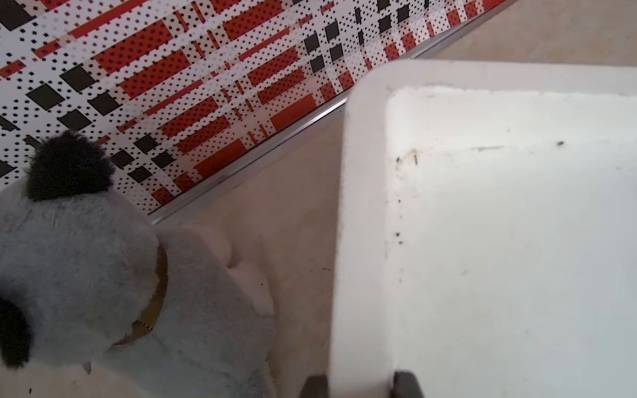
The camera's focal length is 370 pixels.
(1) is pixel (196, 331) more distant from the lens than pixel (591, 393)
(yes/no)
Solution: Yes.
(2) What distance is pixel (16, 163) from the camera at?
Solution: 15.6in.
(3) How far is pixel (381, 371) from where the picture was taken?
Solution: 3.6in.
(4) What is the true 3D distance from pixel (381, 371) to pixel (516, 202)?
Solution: 3.3in.
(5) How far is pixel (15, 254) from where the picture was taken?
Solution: 8.8in.
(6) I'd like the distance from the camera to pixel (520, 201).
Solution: 5.4in.
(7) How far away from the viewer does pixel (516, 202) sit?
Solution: 5.4in.
